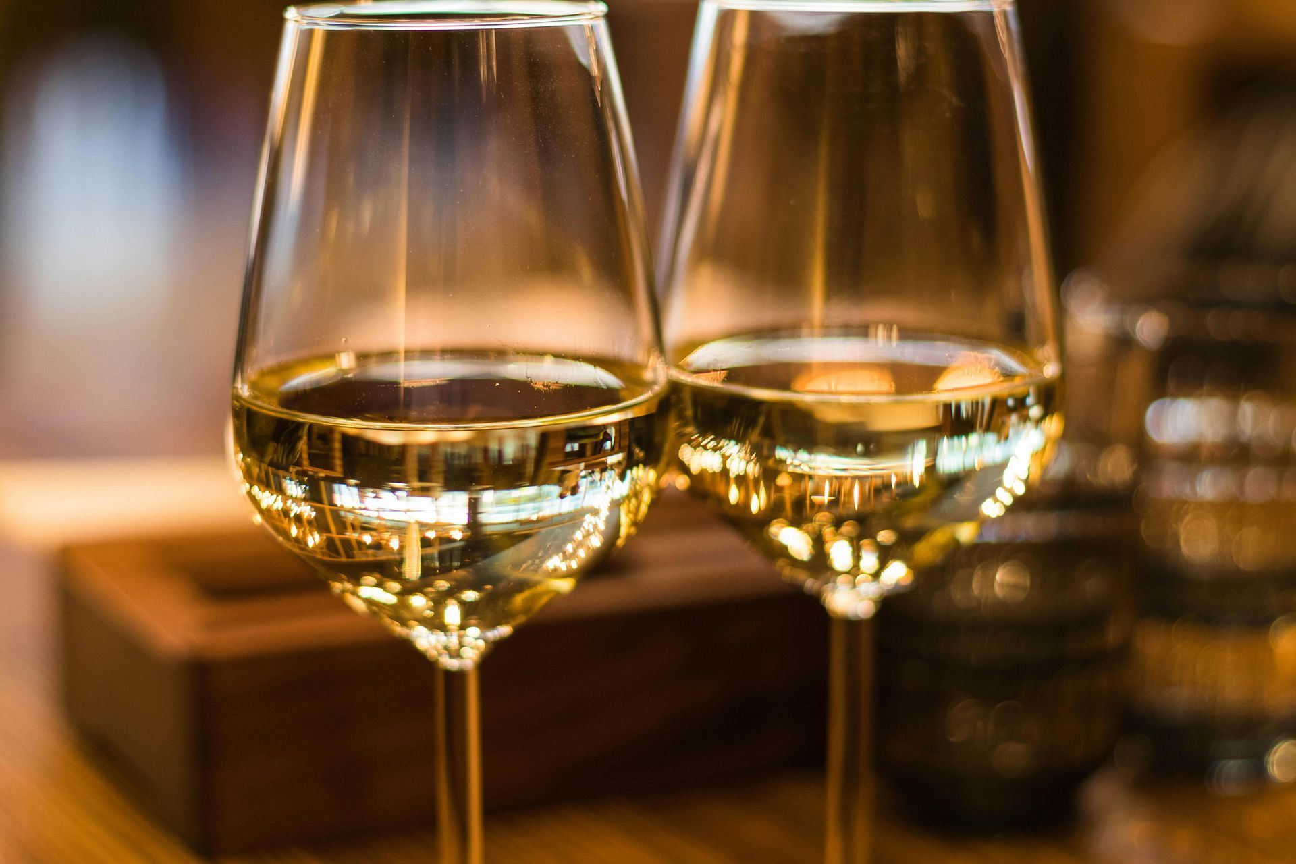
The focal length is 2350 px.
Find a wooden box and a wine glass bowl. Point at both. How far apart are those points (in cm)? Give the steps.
Wooden box: pixel (363, 707), depth ≈ 59.7 cm
Wine glass bowl: pixel (860, 449), depth ≈ 51.1 cm
Offset across the image ≈ 13.6 cm
Depth offset = 59.7 − 51.1 = 8.6 cm
Distance = √(offset across the image² + depth offset²) = √(13.6² + 8.6²) = 16.1 cm
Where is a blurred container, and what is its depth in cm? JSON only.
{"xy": [1025, 622], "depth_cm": 60.9}
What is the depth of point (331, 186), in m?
0.48
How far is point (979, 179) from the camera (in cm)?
52.0
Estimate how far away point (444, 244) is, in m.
0.47
